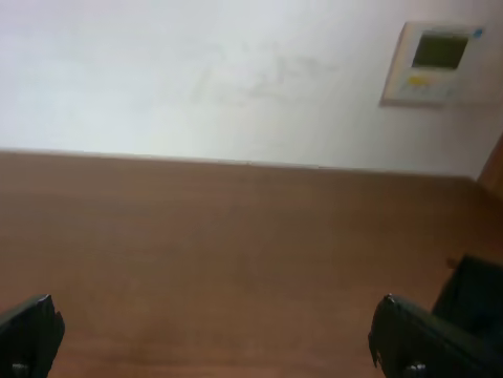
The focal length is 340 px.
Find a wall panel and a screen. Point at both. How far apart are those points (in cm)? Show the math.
Wall panel: at (436, 89), depth ≈ 58.7 cm
Screen: at (439, 49), depth ≈ 55.3 cm
Gap across the image ≈ 5.8 cm
Depth gap = 58.7 - 55.3 = 3.4 cm
Straight-line distance = √(gap across the image² + depth gap²) = √(5.8² + 3.4²) = 6.7 cm
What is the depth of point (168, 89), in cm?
57.2
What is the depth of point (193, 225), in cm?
45.4
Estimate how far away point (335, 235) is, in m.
0.46
